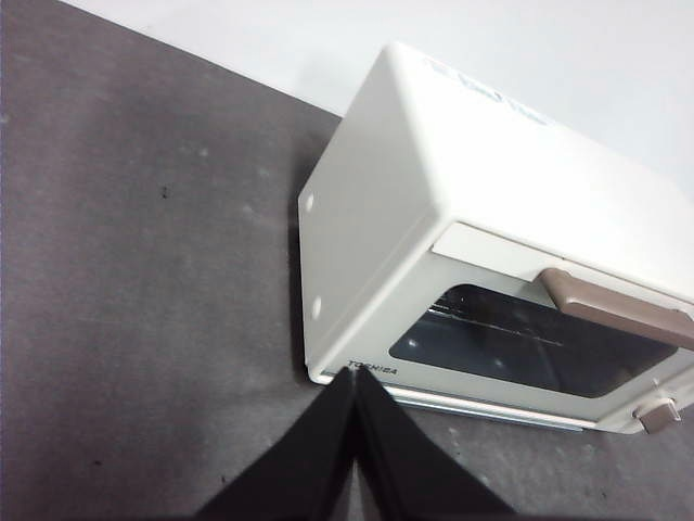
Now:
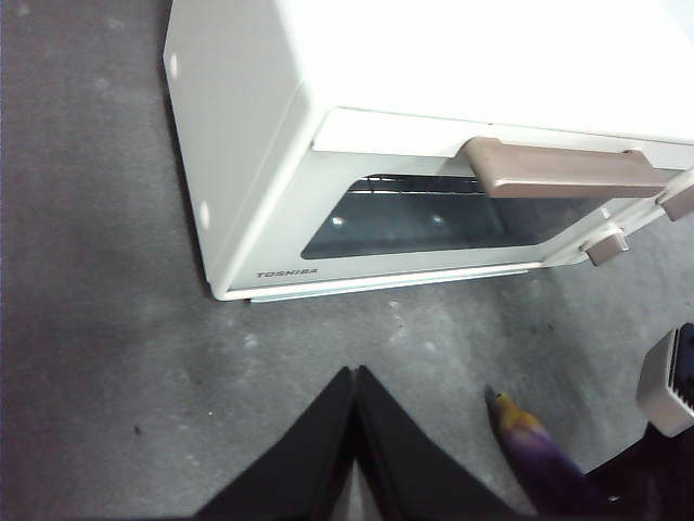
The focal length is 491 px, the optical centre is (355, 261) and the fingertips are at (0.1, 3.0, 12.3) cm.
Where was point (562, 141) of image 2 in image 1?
[619, 286]
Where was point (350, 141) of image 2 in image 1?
[458, 250]
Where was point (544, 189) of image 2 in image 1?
[606, 316]
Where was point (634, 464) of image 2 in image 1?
out of view
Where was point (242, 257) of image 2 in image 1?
[344, 341]
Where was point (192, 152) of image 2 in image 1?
[311, 263]
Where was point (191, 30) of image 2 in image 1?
[334, 177]
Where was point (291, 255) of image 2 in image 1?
[381, 349]
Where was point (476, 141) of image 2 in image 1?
[551, 271]
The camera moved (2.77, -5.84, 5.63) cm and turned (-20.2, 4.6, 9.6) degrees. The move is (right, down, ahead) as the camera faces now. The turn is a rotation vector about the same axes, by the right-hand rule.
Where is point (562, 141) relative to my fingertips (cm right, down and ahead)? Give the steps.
Same point in image 1: (619, 286)
Lens distortion: small
With the camera's turn undone = (619, 286) rotated by (20.2, -4.6, -9.6) degrees = (570, 68)
Parallax in y = 68 − 141 = -73 px
Pixels from centre = 68 − 261 = -193 px
Depth = (focal length × move down − pixels from centre × move ahead) / parallax = (491 × (-5.84) − (-193) × 5.63) / (-73) = (-2867.44 − (-1086.59)) / (-73) = -1780.85 / (-73) = 24.4 cm
Right of the camera = (x − centre x) × depth / focal length = (562 − 355) × 24.4 / 491 = 10.3 cm
Down from the camera = (y − centre y) × depth / focal length = (141 − 261) × 24.4 / 491 = -6.0 cm
From the fingertips = (right, down, depth) − fingertips = (10.3, -6.0, 24.4) − (0.1, 3.0, 12.3) = (10.2, -9.0, 12.1) cm
Between the fingers? no
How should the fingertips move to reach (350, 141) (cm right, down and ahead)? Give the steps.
Same point in image 1: (458, 250)
Lens distortion: small
With the camera's turn undone = (458, 250) rotated by (20.2, -4.6, -9.6) degrees = (405, 54)
Parallax in y = 54 − 141 = -87 px
Pixels from centre = 54 − 261 = -207 px
Depth = (focal length × move down − pixels from centre × move ahead) / parallax = (491 × (-5.84) − (-207) × 5.63) / (-87) = (-2867.44 − (-1165.41)) / (-87) = -1702.03 / (-87) = 19.6 cm
Right of the camera = (x − centre x) × depth / focal length = (350 − 355) × 19.6 / 491 = -0.2 cm
Down from the camera = (y − centre y) × depth / focal length = (141 − 261) × 19.6 / 491 = -4.8 cm
From the fingertips = (right, down, depth) − fingertips = (-0.2, -4.8, 19.6) − (0.1, 3.0, 12.3) = (-0.3, -7.8, 7.3) cm
Between the fingers? no
